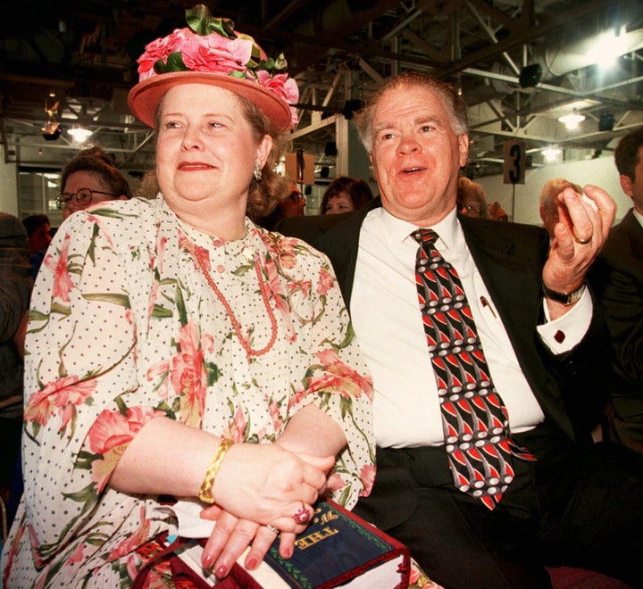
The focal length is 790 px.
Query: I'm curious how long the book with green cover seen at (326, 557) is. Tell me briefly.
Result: The estimated length of the book with green cover seen at (326, 557) is 26.1 cm.
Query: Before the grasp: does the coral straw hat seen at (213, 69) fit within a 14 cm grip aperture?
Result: No.
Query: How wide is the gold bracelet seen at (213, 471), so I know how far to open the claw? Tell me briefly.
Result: Side to side, the width of the gold bracelet seen at (213, 471) is about 1.4 cm.
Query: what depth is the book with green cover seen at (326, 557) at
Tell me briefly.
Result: The book with green cover seen at (326, 557) sits 90.9 cm from the camera.
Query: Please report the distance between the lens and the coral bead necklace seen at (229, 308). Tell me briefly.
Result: Looking through the camera, the coral bead necklace seen at (229, 308) is about 111.1 cm away.
